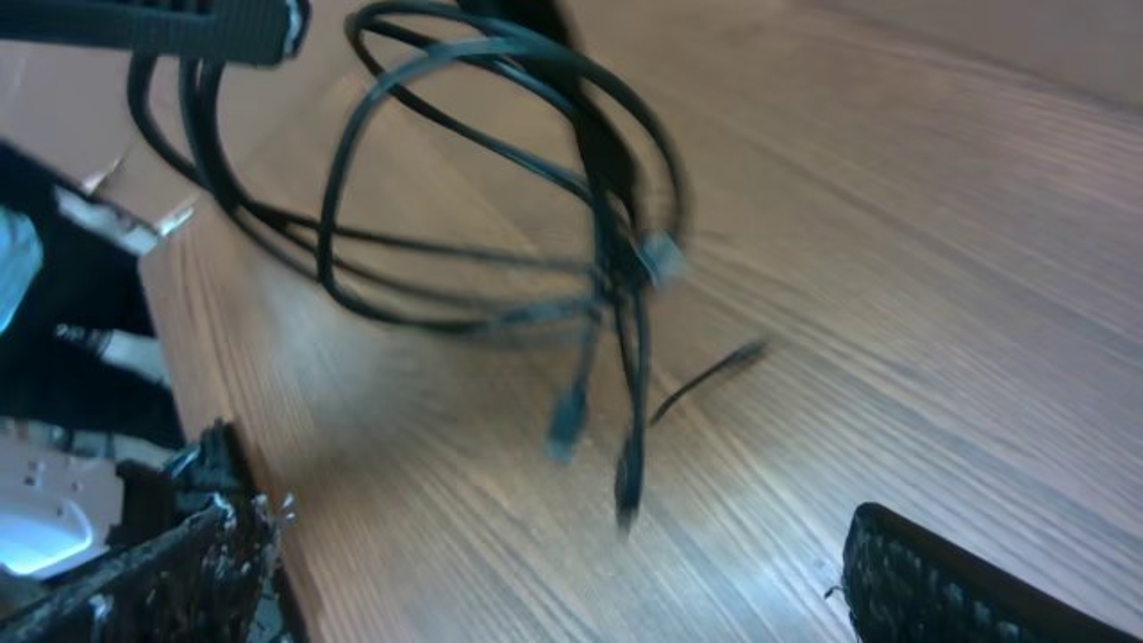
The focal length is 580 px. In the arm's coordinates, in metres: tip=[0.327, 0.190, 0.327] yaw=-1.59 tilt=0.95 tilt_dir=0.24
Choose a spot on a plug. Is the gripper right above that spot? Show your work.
Plug: pixel (568, 413)
Spot straight below the gripper: (742, 597)
Error right in the picture ≈ -0.123 m
Error up in the picture ≈ 0.140 m
Picture right, in the arm's axes = (cos(yaw), sin(yaw)) = (cos(-1.59), sin(-1.59)) = (-0.019, -1.000)
Picture up, in the arm's axes = (-sin(yaw), cos(yaw)) = (1.000, -0.019)
Move = error right × picture right + error up × picture up = -0.123 × (-0.019, -1.000) + 0.140 × (1.000, -0.019) = (0.142, 0.120) m
New position = tip + move = (0.327, 0.190) + (0.142, 0.120) = (0.469, 0.310) m
Length of the move = √(0.142² + 0.120²) = 0.186 m
Lined up (within 0.02 m)? 0.186 ≥ 0.02, so no
